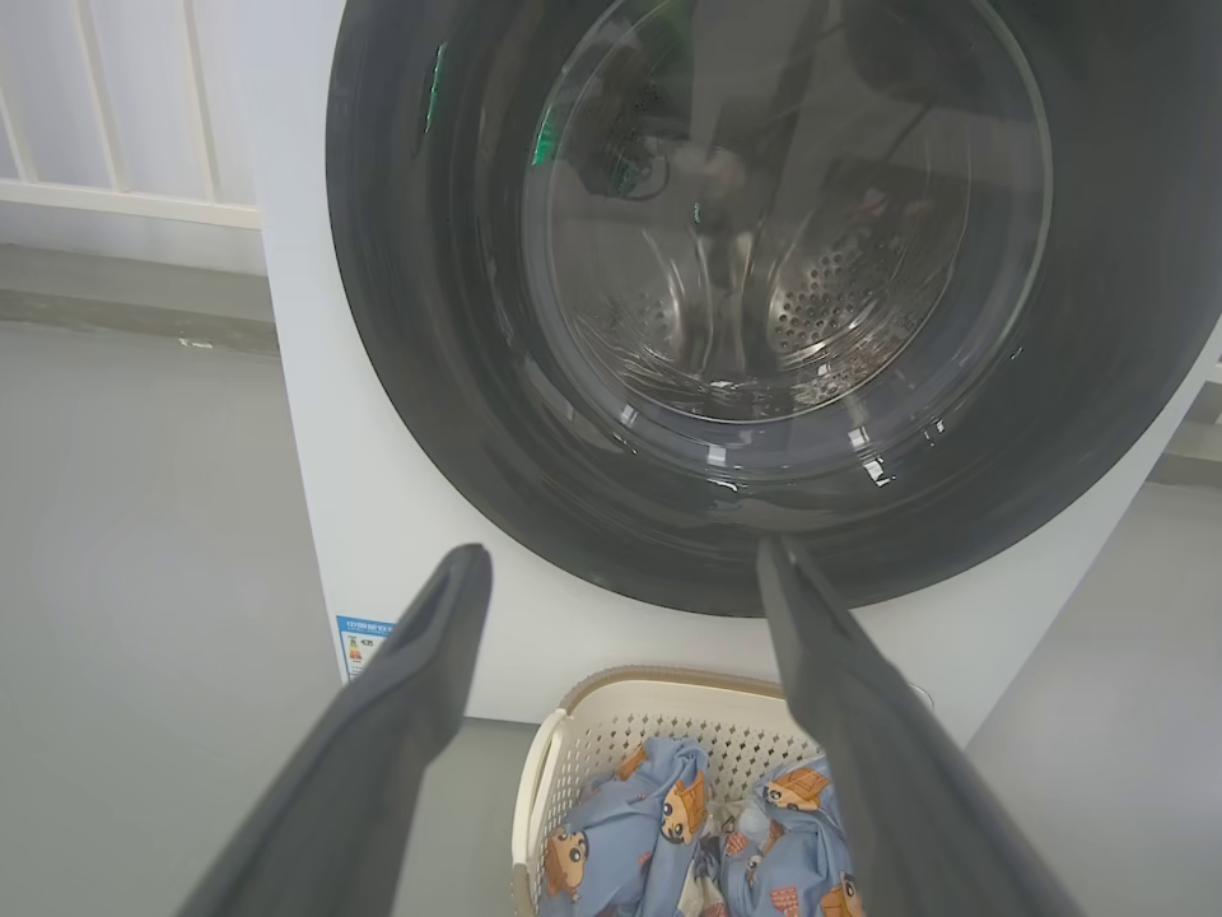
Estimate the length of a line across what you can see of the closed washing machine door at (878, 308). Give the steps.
Actual size ≈ 48.8 cm
Opposite edges: (350, 308), (1221, 308)
Size in pixels = 1221 - 350 = 871 px
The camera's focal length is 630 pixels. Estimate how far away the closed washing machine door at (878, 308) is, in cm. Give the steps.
Depth = focal length * actual size / size in pixels = 630 * 48.8 / 871 = 35.3 cm
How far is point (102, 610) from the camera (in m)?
0.668
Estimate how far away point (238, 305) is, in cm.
124.8
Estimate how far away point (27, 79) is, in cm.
106.0
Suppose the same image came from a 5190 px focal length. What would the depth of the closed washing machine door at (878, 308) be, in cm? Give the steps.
Depth = focal length * actual size / size in pixels = 5190 * 48.8 / 871 = 290.8 cm
